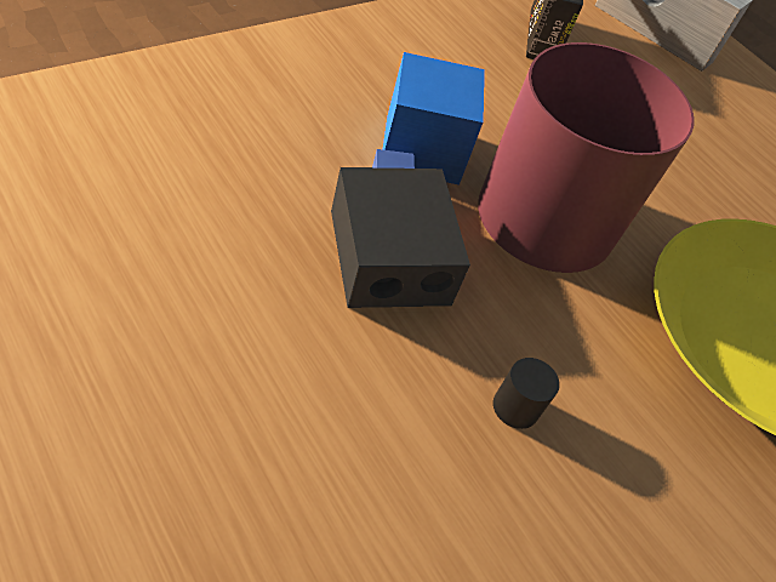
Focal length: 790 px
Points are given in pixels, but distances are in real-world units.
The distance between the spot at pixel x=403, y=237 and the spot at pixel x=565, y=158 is 0.10 meters.
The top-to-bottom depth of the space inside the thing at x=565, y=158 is 0.10 meters.
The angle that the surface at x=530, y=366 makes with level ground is 0°.
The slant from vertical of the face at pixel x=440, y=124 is 0°.
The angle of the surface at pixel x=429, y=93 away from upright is 90°.
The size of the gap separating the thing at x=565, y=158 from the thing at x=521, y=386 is 0.09 meters.
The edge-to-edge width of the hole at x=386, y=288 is 0.02 meters.
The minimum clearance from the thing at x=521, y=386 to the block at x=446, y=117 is 0.15 meters.
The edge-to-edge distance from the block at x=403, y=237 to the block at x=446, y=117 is 0.03 meters.
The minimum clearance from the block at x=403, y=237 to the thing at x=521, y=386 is 0.06 meters.
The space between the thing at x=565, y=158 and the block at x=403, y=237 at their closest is 0.03 meters.
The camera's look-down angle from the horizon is 51°.
